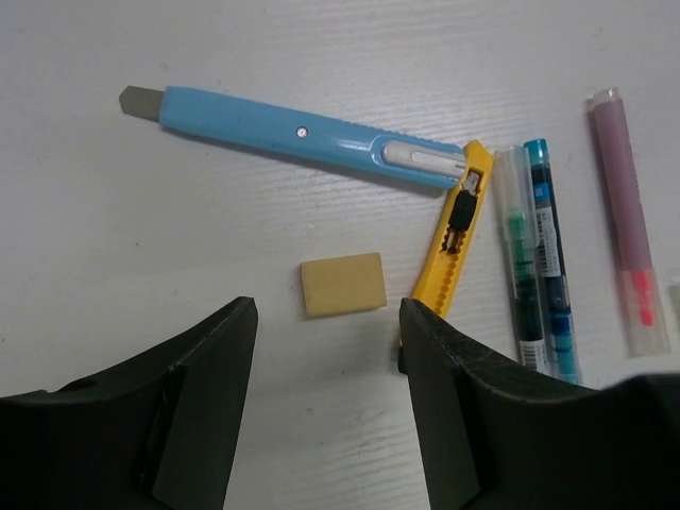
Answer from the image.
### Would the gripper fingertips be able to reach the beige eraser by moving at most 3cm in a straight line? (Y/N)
Y

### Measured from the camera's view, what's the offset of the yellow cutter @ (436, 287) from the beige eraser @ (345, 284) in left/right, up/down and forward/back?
Right: 3.8cm, down: 0.2cm, forward: 1.1cm

